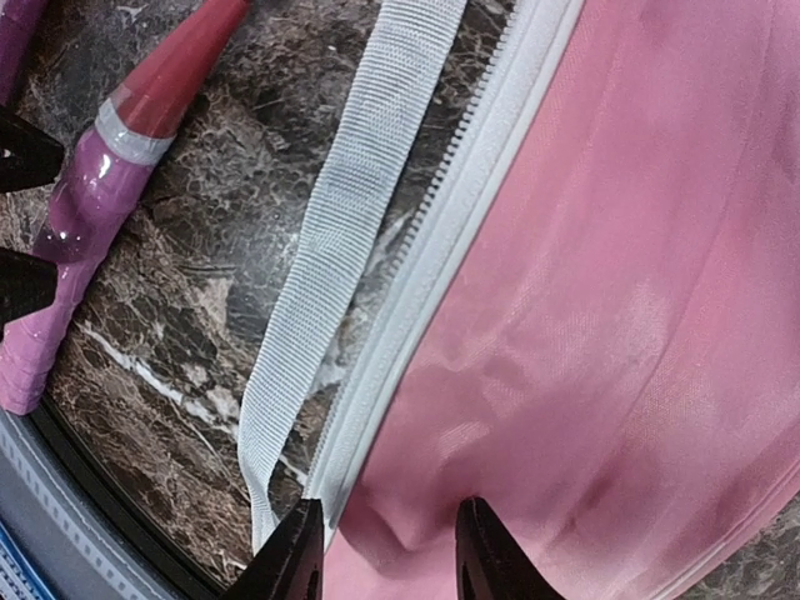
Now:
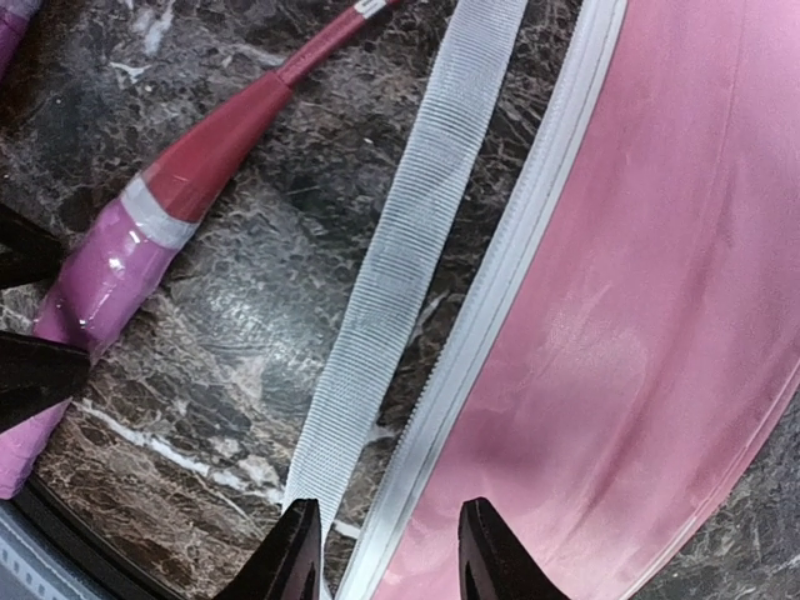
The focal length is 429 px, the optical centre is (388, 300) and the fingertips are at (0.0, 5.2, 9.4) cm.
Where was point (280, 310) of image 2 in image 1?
[243, 229]
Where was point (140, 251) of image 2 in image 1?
[113, 169]
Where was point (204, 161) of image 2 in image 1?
[165, 76]
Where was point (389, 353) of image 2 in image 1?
[344, 279]
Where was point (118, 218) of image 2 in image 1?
[91, 137]
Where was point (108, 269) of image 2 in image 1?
[83, 186]
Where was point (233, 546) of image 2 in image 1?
[204, 484]
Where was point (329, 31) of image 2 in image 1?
out of view
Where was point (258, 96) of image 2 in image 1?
[217, 8]
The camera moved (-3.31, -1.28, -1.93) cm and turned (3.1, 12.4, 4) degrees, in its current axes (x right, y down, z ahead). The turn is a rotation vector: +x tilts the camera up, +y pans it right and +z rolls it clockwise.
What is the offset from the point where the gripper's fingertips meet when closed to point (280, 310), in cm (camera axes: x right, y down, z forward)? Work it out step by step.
Match in image 1: (243, 229)
Lens distortion: small
With the camera's turn undone = (243, 229) rotated by (-3.1, -12.4, -4) degrees = (127, 261)
Parallax in x = 127 − 280 = -153 px
Pixels from centre = 127 − 388 = -261 px
Depth = (focal length × move right − pixels from centre × move ahead) ÷ parallax = (429 × (-3.31) − (-261) × (-1.93)) ÷ (-153) = (-1419.99 − 503.73) ÷ (-153) = -1923.72 ÷ (-153) = 12.6 cm
Right of the camera = (x − centre x) × depth ÷ focal length = (280 − 388) × 12.6 ÷ 429 = -3.2 cm
Down from the camera = (y − centre y) × depth ÷ focal length = (310 − 300) × 12.6 ÷ 429 = 0.3 cm
From the fingertips = (right, down, depth) − fingertips = (-3.2, 0.3, 12.6) − (0.0, 5.2, 9.4) = (-3.2, -4.9, 3.2) cm
Between the fingers? no
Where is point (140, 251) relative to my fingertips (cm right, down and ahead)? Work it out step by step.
Match in image 1: (113, 169)
Lens distortion: too large to triangulate
Estimated depth ≈ 9.8 cm
Right of the camera ≈ -6.4 cm
Down from the camera ≈ -1.3 cm
From the fingertips = (right, down, depth) − fingertips = (-6.4, -1.3, 9.8) − (0.0, 5.2, 9.4) = (-6.4, -6.5, 0.4) cm
Between the fingers? no
